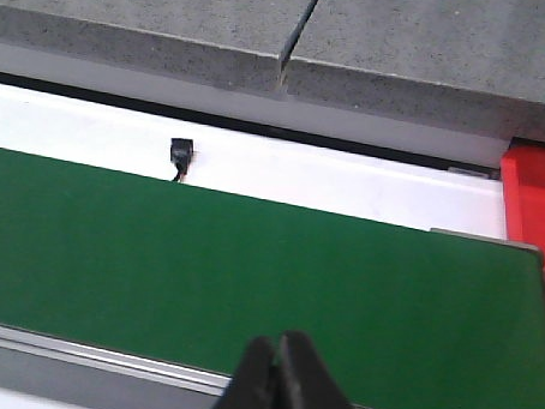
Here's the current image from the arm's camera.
how far away is pixel (189,13) from the camera in this shot
[inches] Number only.
23.3
Pixel (211,13): more than 10in from the lens or not? (Y/N)
Y.
Which is closest to the camera between pixel (159,242) and pixel (420,72)?
pixel (159,242)
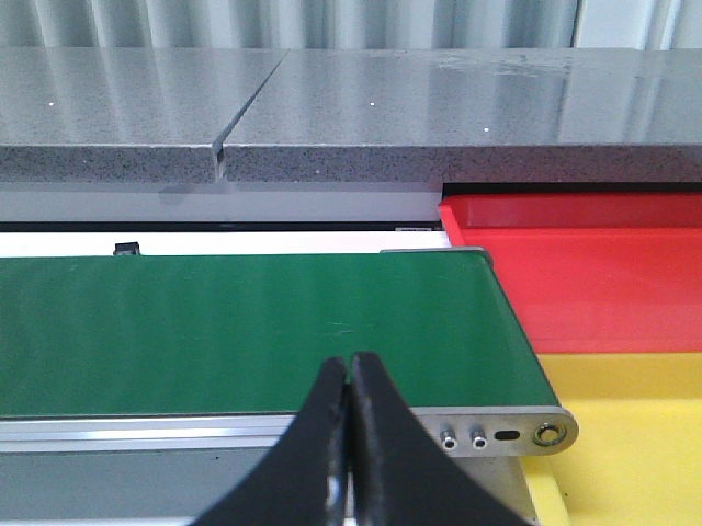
how far away is pixel (228,324) from the camera in this shot
[inches] Number only.
12.1
Pixel (551,328): more than 33in from the lens or not? (Y/N)
N.
Which is closest to the camera between pixel (407,163) and pixel (227,19)?
pixel (407,163)
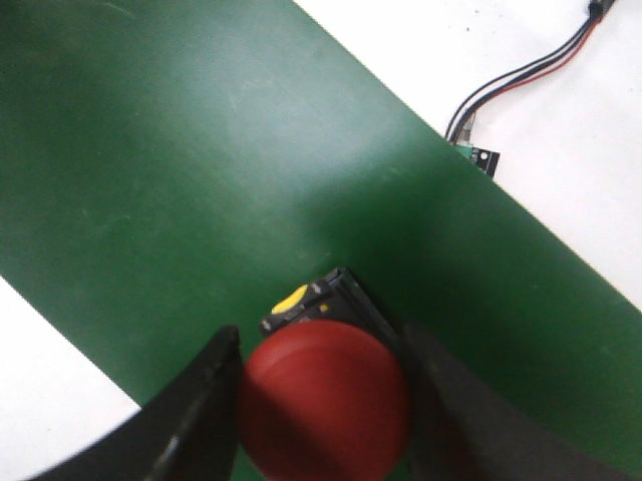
how far away is pixel (255,98) from the camera in this shot
[inches] Number only.
6.7
Pixel (143,378): more than 10in from the lens or not? (Y/N)
N.
Which is closest to the camera between pixel (86,192) and pixel (545,137)?
pixel (86,192)
